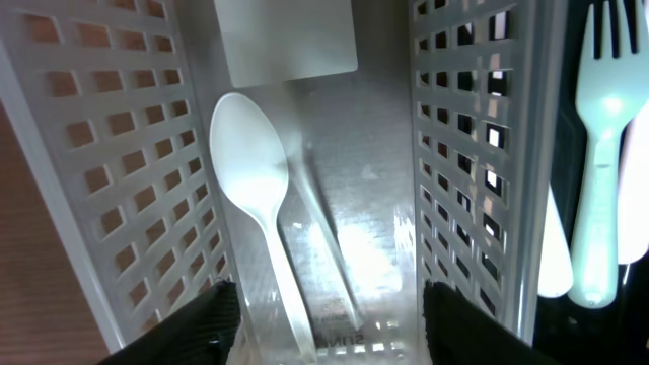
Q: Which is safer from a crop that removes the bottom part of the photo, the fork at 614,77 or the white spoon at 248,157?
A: the fork
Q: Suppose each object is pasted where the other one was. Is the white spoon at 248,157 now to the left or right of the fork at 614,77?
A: right
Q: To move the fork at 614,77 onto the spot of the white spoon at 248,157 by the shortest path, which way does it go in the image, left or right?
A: left
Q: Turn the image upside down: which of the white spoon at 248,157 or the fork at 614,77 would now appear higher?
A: the white spoon
